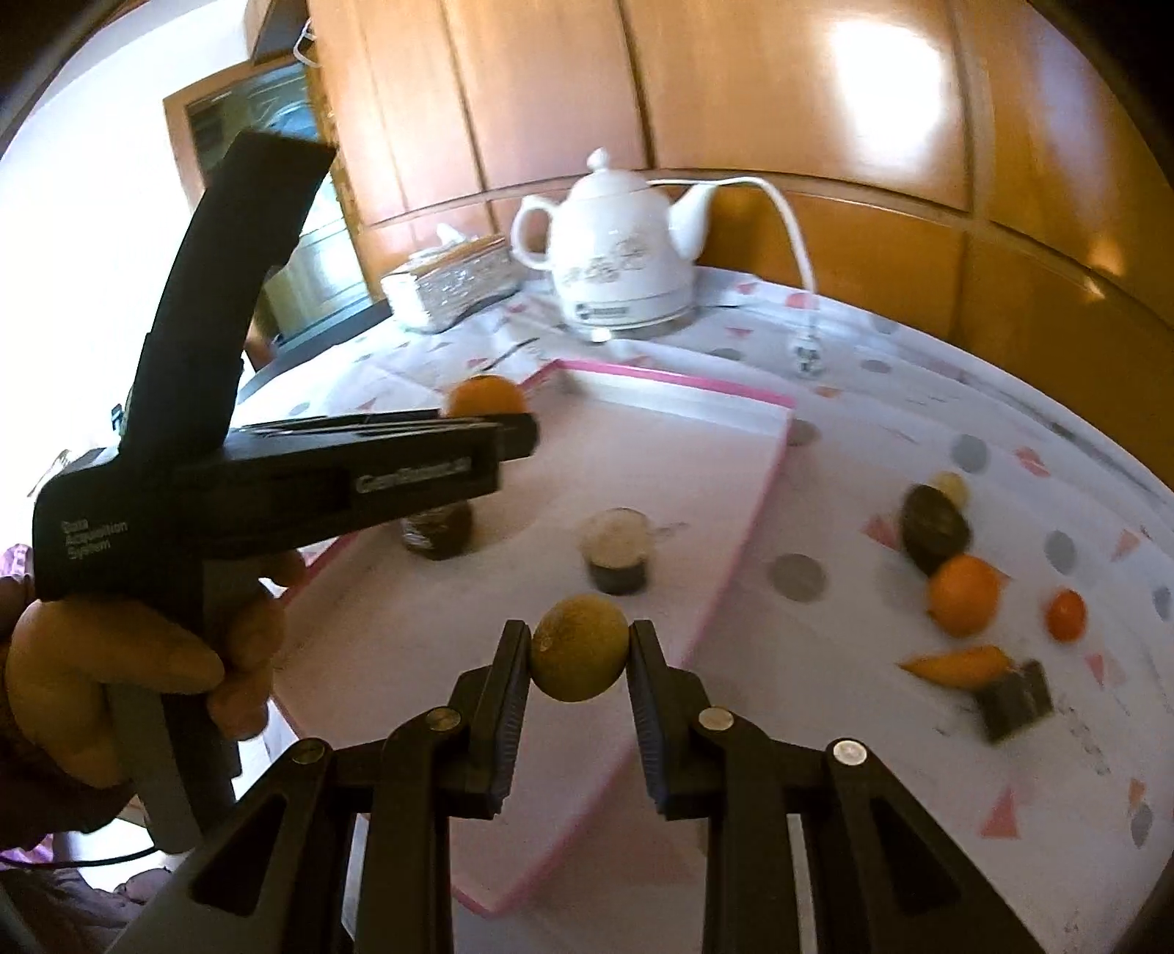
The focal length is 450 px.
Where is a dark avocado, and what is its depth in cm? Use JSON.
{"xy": [932, 527], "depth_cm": 17.8}
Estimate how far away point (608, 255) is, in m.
0.368
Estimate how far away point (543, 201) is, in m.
0.402
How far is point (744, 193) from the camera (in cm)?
38.0
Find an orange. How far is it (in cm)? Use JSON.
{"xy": [487, 397], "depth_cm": 18.6}
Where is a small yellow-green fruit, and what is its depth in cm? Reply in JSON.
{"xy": [580, 647], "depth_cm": 10.6}
